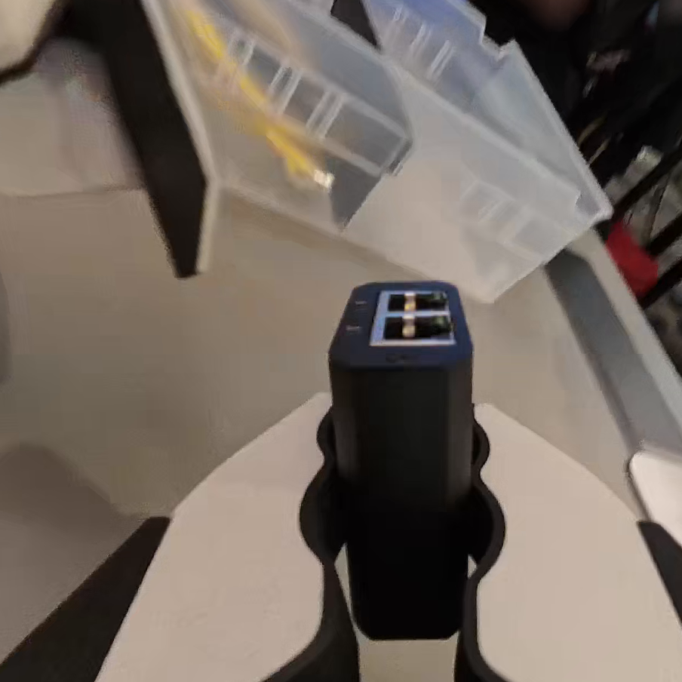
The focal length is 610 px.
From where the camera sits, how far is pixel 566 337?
19.78 inches

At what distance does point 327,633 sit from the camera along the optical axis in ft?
0.23

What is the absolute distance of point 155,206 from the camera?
162mm

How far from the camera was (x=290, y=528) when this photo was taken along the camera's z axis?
0.09m

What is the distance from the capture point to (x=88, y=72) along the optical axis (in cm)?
17.7

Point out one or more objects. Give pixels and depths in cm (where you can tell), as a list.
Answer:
- black switch (400, 440): 9.5 cm
- clear compartment box (468, 173)

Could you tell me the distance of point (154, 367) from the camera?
0.25 m

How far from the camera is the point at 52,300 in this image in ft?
0.81

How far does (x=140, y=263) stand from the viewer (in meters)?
0.29
